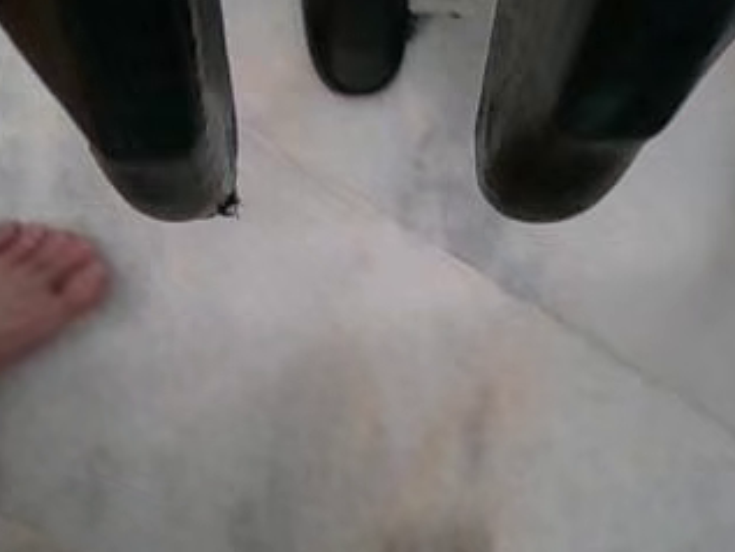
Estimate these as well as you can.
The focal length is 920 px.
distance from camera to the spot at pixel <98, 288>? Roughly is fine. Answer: 24 inches.
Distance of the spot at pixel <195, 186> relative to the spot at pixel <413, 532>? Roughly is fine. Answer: 24 inches.
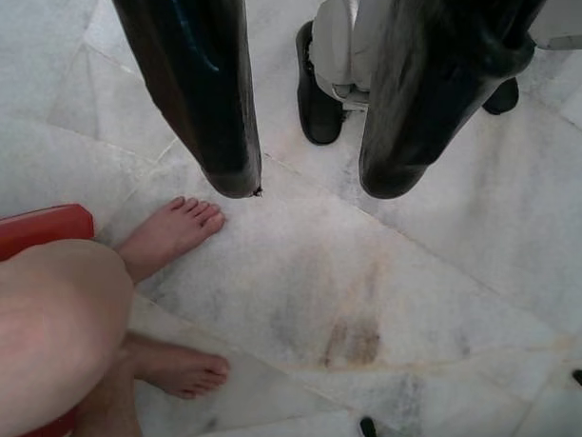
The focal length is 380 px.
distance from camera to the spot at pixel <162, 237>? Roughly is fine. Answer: 23 inches.
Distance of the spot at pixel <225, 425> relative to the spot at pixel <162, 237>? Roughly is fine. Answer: 14 inches.
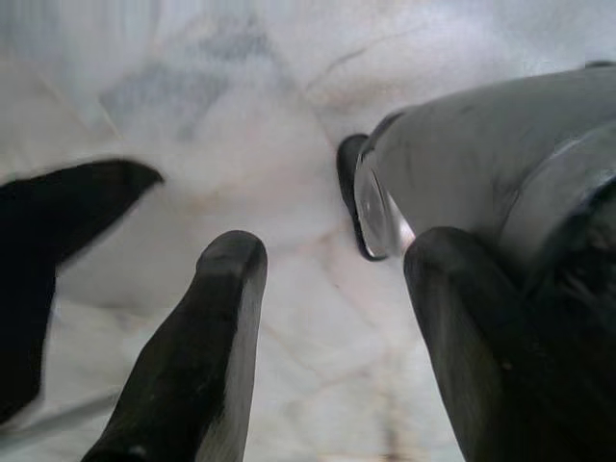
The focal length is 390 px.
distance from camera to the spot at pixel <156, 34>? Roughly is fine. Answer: 21 inches.
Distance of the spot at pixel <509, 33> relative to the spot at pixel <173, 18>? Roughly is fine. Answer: 18 inches.
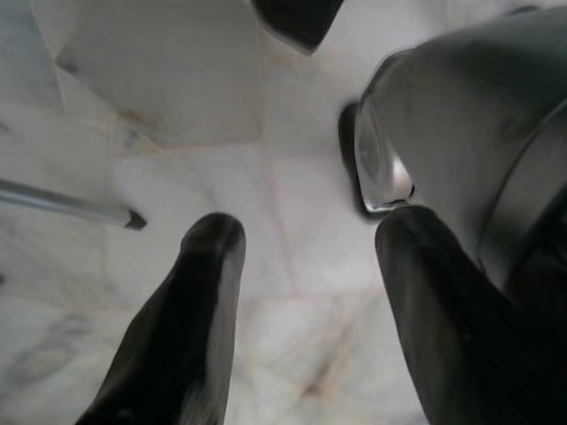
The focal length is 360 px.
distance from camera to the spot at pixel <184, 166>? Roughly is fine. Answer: 23 inches.
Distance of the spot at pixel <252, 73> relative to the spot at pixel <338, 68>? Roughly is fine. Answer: 5 inches.
